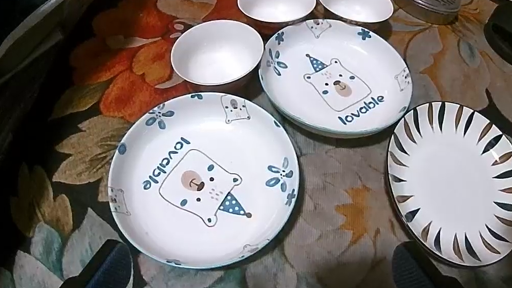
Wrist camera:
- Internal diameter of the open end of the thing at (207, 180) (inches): 7
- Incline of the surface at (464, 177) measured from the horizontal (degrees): 1
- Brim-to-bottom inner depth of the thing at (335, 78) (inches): 1
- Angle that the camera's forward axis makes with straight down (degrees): 31
